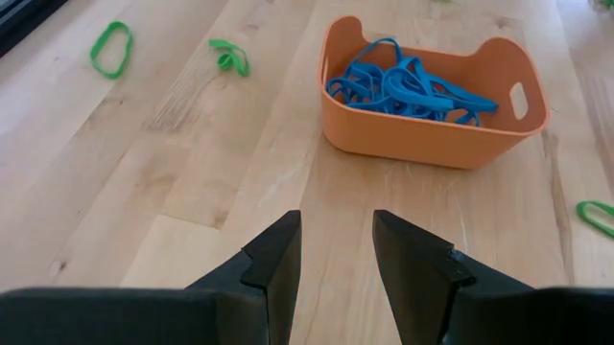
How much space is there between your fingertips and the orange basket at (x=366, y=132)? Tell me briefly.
Right now, the orange basket at (x=366, y=132) is 12.0 centimeters from the gripper tips.
